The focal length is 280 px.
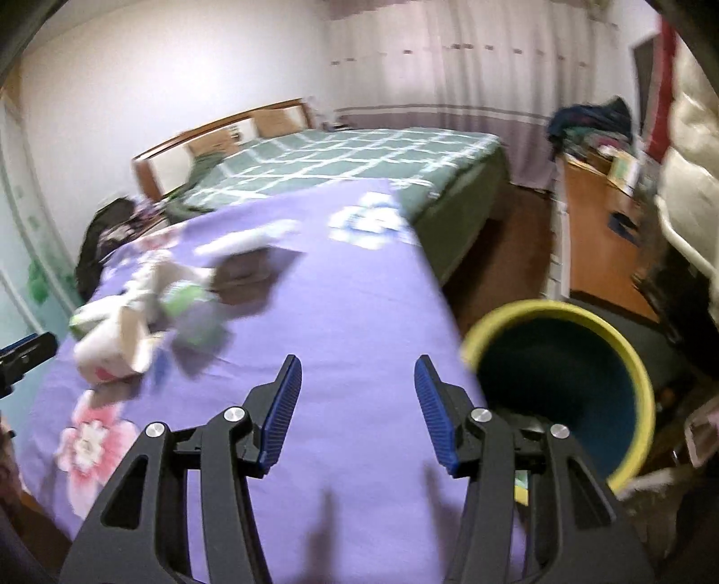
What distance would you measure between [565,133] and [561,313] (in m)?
1.984

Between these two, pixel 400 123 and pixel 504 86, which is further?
pixel 400 123

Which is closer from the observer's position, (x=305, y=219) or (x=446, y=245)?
(x=305, y=219)

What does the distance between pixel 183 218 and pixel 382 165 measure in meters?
1.216

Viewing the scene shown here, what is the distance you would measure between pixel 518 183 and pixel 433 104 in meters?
1.189

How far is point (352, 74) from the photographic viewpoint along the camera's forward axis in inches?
99.16

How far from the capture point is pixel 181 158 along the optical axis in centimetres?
175.5

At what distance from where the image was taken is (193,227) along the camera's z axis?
17.67 inches

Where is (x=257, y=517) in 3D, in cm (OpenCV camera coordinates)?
(-5.9, 13.3, 11.6)

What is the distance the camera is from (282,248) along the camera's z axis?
1.129 ft

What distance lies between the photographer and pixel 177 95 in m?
1.526

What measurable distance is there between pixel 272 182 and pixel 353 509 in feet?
4.632

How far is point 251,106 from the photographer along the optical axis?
83.37 inches

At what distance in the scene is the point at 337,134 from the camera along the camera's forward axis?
7.545ft

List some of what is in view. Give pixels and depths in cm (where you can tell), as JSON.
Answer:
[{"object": "wooden desk", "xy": [598, 252]}, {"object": "yellow-rimmed bin", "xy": [566, 387], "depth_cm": 26.7}]

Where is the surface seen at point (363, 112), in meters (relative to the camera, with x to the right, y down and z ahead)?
(0.082, -2.177, 2.795)

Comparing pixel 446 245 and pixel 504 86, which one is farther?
pixel 504 86

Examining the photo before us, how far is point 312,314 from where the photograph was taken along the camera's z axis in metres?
0.244
